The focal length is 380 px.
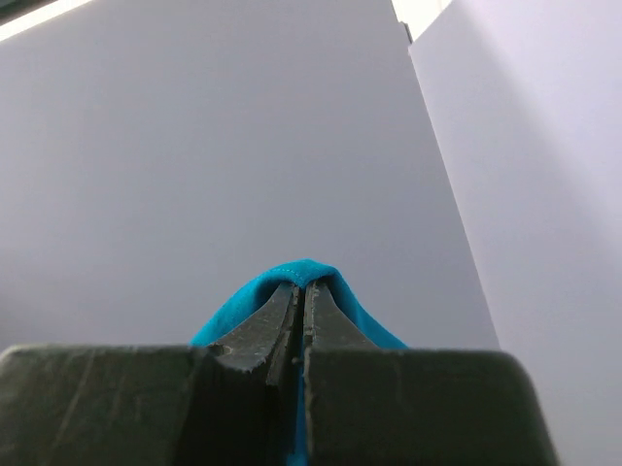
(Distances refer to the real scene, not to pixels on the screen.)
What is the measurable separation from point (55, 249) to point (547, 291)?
3.342 feet

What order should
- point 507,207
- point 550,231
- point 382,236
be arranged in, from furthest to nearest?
point 382,236 > point 507,207 > point 550,231

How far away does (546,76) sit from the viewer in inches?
18.08

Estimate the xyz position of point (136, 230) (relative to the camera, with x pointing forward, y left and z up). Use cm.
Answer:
(87.2, 41.9, 0.2)

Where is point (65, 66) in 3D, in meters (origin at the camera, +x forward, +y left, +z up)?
(0.787, 0.529, 0.344)

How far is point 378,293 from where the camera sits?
90.1 centimetres

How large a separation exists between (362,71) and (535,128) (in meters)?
0.399

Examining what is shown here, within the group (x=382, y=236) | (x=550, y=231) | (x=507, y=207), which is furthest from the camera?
(x=382, y=236)

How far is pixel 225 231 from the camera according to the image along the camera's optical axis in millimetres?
870

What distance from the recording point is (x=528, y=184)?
567 millimetres

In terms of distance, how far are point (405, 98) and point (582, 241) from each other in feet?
1.534

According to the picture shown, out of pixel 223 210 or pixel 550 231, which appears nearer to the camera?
pixel 550 231

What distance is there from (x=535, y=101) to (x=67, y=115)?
0.883 m

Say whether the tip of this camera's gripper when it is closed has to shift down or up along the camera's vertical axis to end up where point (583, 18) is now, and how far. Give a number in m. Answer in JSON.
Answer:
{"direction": "up", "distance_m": 0.235}

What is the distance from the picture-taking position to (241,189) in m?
0.848

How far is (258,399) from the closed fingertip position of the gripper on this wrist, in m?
0.098

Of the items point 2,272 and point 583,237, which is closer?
point 583,237

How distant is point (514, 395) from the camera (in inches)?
1.21

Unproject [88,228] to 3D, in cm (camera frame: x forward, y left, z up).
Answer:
(87.2, 53.1, 0.7)

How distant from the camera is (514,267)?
0.689 metres

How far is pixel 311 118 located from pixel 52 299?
2.470 ft

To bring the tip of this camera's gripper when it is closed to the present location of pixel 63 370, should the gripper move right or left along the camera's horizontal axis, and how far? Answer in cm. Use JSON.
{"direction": "left", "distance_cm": 1.7}

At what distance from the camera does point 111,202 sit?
0.857 meters

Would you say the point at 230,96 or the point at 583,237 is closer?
the point at 583,237

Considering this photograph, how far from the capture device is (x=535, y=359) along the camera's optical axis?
706 mm

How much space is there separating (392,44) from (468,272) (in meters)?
0.530

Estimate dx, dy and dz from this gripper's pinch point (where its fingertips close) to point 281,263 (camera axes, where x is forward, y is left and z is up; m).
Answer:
(0.737, 0.082, -0.056)
